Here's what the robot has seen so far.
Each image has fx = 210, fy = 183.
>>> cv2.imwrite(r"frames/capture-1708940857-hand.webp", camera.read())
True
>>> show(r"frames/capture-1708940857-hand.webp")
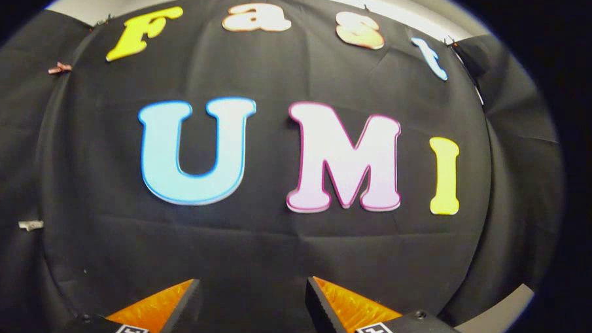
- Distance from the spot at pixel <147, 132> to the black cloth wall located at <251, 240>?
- 428 mm
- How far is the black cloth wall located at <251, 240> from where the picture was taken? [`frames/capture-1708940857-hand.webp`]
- 479 mm
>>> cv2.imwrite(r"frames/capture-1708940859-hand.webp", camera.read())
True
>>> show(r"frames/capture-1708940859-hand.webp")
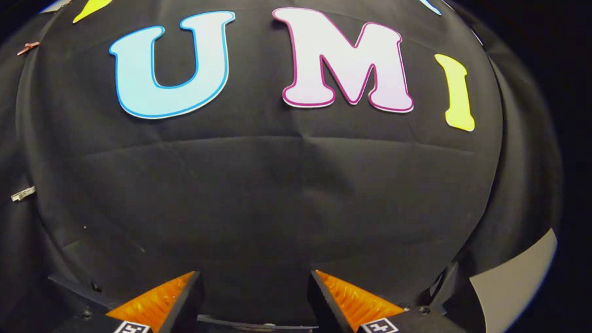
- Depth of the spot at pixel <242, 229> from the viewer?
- 493 mm
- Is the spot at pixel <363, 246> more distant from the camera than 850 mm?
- nope
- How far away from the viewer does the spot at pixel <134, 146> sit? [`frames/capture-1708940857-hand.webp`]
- 456 mm
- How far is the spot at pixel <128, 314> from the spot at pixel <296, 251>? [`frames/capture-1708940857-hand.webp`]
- 477 mm
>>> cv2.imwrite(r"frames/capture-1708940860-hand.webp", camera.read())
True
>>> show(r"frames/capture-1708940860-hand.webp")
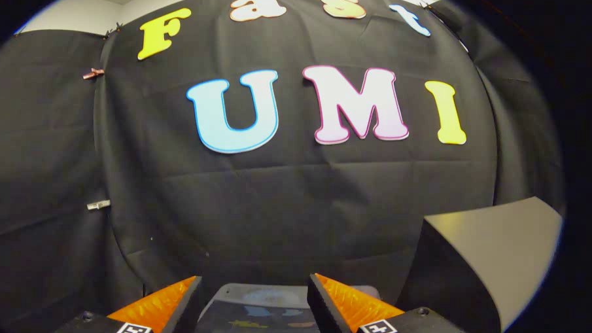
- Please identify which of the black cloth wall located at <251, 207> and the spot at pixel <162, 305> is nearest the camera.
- the spot at pixel <162, 305>
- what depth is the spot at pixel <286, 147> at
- 688 mm
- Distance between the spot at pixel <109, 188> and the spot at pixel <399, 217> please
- 1153 mm
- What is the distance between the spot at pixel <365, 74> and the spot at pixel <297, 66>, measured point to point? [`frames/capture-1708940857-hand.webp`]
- 219 mm
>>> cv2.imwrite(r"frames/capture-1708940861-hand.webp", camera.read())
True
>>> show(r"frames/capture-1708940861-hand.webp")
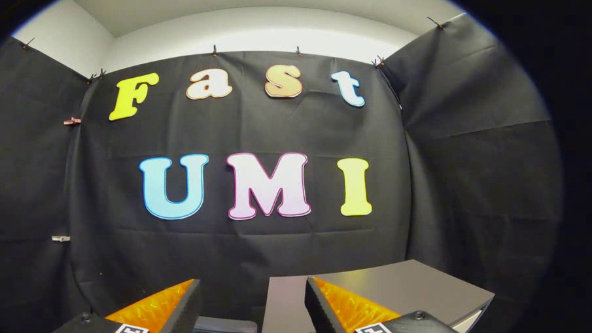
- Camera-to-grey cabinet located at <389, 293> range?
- 285 mm
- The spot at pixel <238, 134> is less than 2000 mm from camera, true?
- yep
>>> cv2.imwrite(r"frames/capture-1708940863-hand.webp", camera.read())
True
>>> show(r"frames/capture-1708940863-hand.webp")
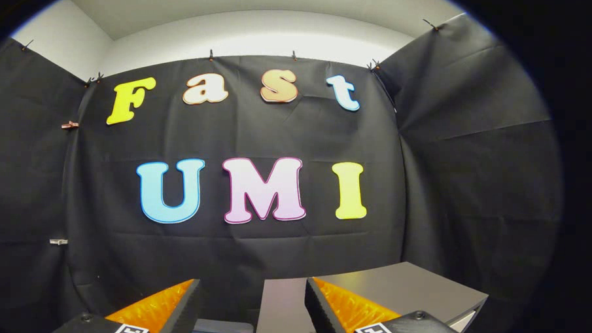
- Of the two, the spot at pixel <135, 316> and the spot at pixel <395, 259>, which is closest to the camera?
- the spot at pixel <135, 316>
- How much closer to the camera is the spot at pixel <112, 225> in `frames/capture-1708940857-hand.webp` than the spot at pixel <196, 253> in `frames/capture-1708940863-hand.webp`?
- 325 mm
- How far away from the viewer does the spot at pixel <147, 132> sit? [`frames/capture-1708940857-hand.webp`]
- 469 mm
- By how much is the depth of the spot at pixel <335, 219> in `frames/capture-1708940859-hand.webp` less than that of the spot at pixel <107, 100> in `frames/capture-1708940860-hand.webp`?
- 116 mm
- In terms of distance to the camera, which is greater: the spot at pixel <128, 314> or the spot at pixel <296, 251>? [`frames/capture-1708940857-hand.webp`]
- the spot at pixel <296, 251>
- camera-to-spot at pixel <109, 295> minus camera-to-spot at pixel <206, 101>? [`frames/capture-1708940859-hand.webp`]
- 85 mm
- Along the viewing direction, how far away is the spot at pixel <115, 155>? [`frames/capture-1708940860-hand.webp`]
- 653 mm
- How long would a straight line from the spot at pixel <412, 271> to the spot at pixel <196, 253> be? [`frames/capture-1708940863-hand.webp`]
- 777 mm
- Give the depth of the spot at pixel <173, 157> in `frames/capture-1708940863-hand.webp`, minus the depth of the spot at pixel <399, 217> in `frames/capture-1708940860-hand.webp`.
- 135 mm
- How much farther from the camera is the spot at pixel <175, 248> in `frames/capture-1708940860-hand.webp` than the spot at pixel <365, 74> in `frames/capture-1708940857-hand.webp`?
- 92 mm
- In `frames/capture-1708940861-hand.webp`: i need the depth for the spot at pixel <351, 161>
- 977 mm
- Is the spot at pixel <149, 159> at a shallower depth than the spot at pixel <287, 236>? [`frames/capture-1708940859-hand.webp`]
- yep
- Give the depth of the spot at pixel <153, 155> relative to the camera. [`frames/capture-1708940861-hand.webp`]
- 803 mm
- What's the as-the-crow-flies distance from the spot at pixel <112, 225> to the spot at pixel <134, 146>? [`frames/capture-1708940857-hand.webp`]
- 265 mm
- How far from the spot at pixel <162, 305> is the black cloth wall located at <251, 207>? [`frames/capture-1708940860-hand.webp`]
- 625 mm
